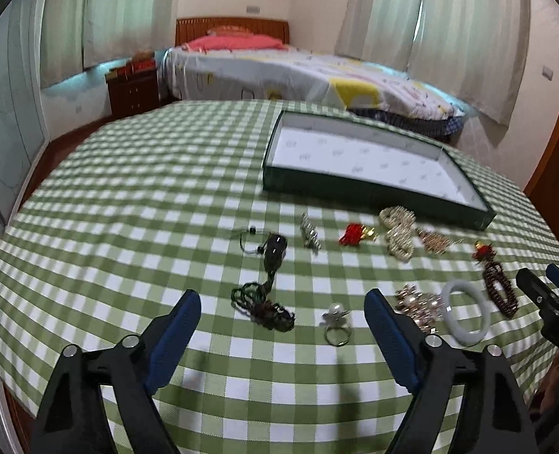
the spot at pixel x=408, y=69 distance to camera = 139.1 cm.
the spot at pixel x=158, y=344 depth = 6.9 cm.
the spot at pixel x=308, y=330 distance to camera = 15.6 cm.
